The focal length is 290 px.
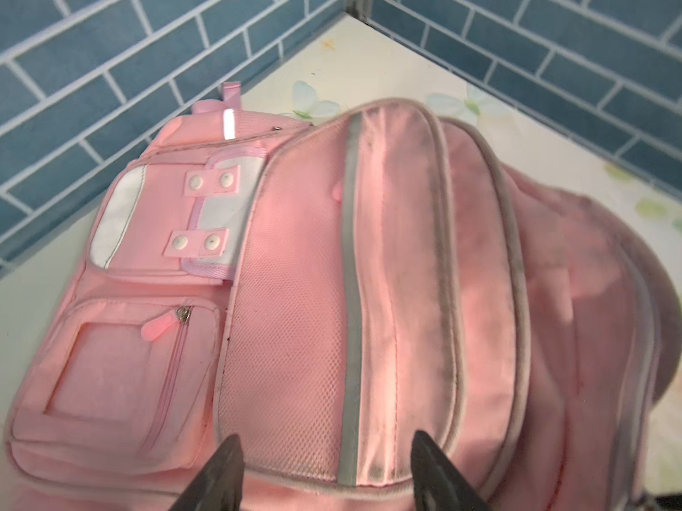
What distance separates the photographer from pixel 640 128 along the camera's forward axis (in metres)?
0.419

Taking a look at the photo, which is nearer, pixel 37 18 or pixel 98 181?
pixel 37 18

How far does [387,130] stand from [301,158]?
0.255ft

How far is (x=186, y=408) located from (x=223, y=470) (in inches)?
6.82

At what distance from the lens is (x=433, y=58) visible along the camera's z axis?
1.743ft

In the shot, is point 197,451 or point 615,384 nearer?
point 615,384

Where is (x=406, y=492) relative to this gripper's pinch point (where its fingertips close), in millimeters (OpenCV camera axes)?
(42, 63, 59)

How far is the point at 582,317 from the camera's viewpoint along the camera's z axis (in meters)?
0.166

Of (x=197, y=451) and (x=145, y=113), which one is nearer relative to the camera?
(x=197, y=451)

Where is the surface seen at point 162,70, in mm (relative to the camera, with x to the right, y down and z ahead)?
(-214, -205, 346)

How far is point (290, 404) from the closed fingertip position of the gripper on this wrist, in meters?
0.093

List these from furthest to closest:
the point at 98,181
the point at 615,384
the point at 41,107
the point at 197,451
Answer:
the point at 98,181 → the point at 41,107 → the point at 197,451 → the point at 615,384

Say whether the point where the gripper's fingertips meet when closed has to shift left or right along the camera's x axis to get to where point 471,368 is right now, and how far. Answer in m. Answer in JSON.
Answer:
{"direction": "right", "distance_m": 0.081}

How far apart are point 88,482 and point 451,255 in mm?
284

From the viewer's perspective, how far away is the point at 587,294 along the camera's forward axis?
0.552 feet

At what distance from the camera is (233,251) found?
0.256 m

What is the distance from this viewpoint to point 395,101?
0.231m

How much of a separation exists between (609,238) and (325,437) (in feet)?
0.645

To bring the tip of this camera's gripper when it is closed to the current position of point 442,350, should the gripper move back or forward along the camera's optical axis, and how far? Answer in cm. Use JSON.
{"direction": "forward", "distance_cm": 7.5}

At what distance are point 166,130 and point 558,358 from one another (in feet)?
1.358

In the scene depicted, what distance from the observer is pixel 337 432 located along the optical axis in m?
0.160

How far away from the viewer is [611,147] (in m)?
0.449

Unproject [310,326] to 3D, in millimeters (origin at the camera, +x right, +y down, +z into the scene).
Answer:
(-22, 47, 194)

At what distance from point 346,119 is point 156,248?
210 millimetres

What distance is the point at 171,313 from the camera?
0.242 metres

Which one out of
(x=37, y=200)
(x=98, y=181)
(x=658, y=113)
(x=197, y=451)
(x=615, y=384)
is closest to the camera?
(x=615, y=384)

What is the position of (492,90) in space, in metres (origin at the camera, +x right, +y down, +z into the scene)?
(0.244, -0.250, 0.504)
